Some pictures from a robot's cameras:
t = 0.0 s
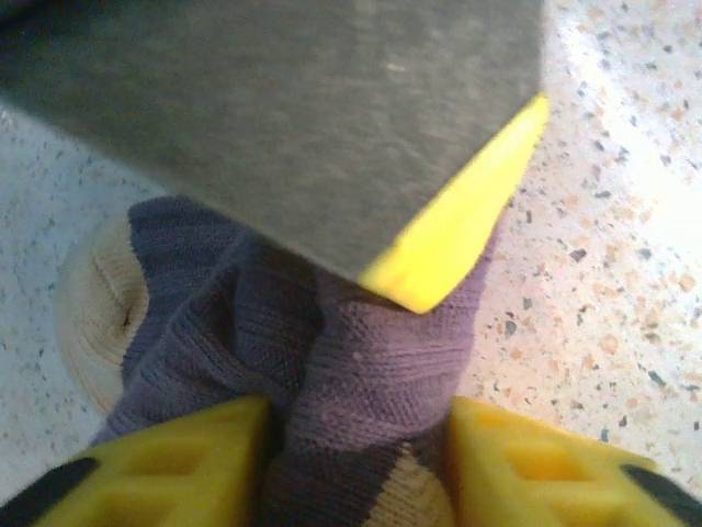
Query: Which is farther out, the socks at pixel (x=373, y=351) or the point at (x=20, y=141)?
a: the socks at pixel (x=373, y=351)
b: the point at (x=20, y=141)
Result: b: the point at (x=20, y=141)
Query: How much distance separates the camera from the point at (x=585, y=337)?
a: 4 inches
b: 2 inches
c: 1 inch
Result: a: 4 inches
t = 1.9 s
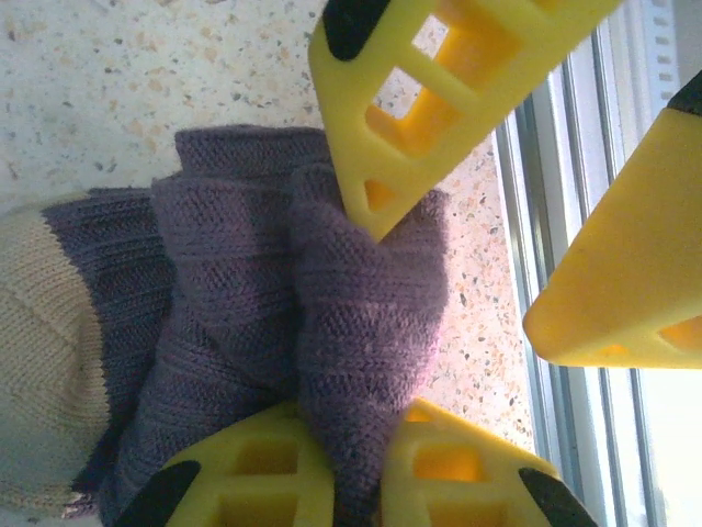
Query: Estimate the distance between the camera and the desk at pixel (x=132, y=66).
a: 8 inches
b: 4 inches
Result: b: 4 inches
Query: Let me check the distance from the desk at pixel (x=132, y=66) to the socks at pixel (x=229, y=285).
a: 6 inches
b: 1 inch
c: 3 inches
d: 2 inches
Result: c: 3 inches
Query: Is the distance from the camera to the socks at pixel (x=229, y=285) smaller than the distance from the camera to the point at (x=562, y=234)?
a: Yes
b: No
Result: a: Yes
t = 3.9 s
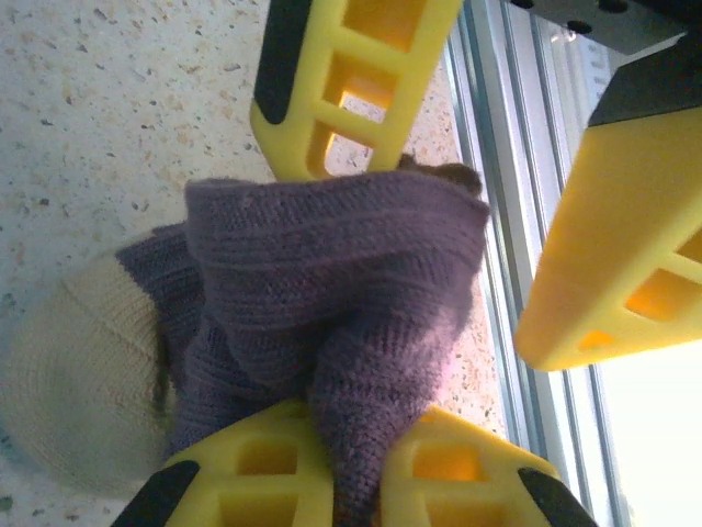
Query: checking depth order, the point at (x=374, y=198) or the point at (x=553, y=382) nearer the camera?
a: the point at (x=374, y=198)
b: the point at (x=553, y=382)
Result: a: the point at (x=374, y=198)
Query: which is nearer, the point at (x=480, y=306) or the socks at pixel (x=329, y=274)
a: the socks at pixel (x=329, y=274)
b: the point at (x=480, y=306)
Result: a: the socks at pixel (x=329, y=274)
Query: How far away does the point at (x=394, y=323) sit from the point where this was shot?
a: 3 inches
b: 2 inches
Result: a: 3 inches
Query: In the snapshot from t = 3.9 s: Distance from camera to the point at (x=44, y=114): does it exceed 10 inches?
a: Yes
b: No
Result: b: No
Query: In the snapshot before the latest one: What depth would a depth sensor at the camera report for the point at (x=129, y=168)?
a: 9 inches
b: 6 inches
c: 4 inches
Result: c: 4 inches
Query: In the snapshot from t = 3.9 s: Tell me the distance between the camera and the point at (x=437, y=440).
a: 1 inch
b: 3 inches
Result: b: 3 inches
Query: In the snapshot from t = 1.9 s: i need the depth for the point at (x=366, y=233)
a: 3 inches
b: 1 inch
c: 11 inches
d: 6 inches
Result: a: 3 inches
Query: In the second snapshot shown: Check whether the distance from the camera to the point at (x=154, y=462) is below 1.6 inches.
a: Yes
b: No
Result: b: No
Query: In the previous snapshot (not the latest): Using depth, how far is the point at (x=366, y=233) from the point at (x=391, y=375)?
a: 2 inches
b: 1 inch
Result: b: 1 inch
